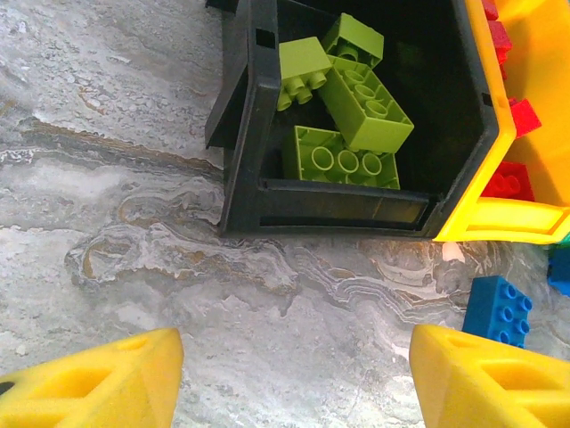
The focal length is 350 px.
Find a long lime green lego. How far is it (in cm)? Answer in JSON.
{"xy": [370, 120], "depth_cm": 17.1}
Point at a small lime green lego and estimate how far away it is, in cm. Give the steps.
Location: (305, 64)
Edge pixels: (303, 104), (306, 39)
Apparent size = sqrt((306 - 303)^2 + (104 - 39)^2) = 65 px
Physical size: about 3.3 cm
Depth = focal length * physical size / apparent size = 350 * 3.3 / 65 = 17.8 cm
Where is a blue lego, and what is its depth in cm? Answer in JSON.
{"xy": [497, 308], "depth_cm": 21.9}
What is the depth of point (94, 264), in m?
0.146
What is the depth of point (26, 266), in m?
0.136
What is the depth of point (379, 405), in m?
0.186
